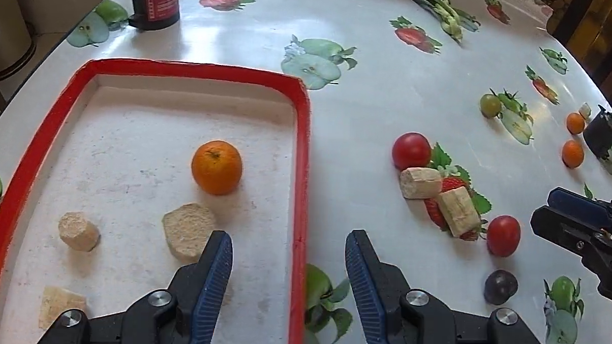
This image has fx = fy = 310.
**Question:** Quick check: the orange at column 217, row 162 wider than 7 cm? Yes or no?
**Answer:** no

**Question:** In this picture, how far from the camera is the pale chunk at column 418, row 183? Reply in plain English.
**Answer:** From the viewpoint of this photo, the pale chunk at column 418, row 183 is 21.8 cm away.

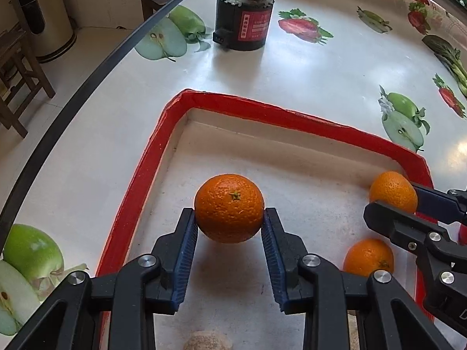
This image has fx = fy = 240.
**Question:** In this picture, how far from the camera is the orange at column 228, row 204? Reply in plain English.
**Answer:** From the viewpoint of this photo, the orange at column 228, row 204 is 10.6 cm away.

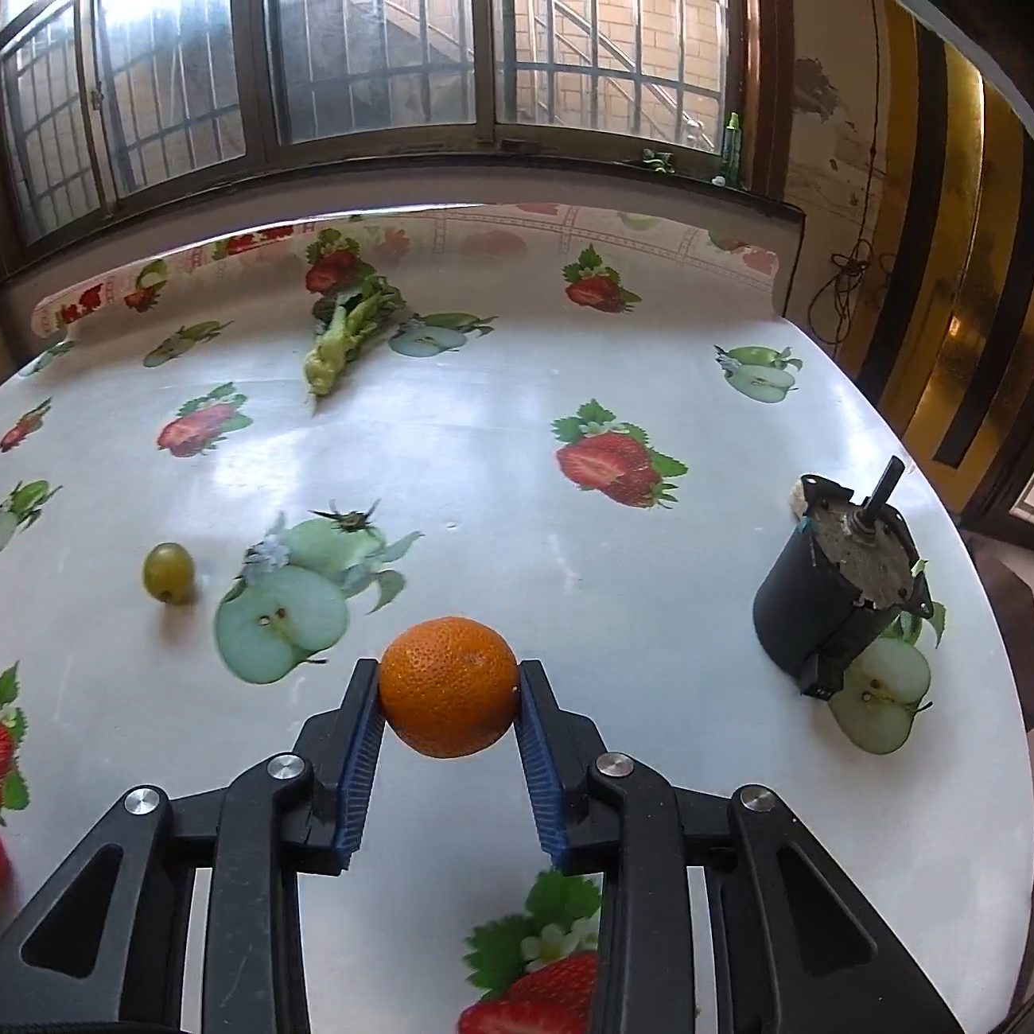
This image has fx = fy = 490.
**Question:** In this picture, how far from the camera is the small orange fruit at column 448, row 676? Reply in plain English.
**Answer:** From the viewpoint of this photo, the small orange fruit at column 448, row 676 is 10.7 cm away.

